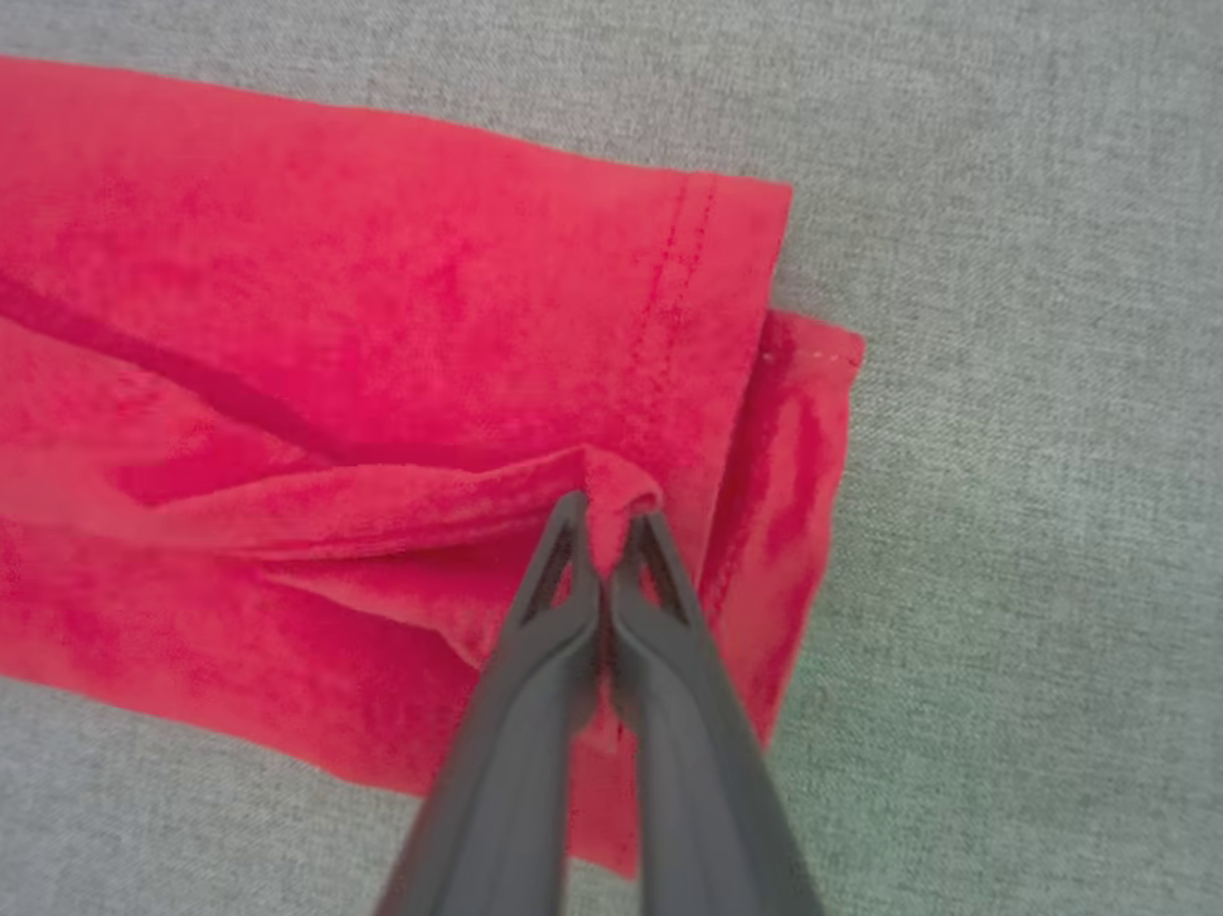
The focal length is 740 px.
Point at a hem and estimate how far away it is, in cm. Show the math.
Pixel: (687, 295)
Opposite edges: (643, 353), (749, 378)
Span in the image = sqrt((749 - 643)**2 + (378 - 353)**2) = 109 px
Actual span ~ 1.6 cm
Depth = focal length * actual span / span in the image = 740 * 1.6 / 109 = 10.9 cm
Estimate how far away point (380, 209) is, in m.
0.124
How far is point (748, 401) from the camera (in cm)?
11.3
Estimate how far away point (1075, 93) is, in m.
0.141
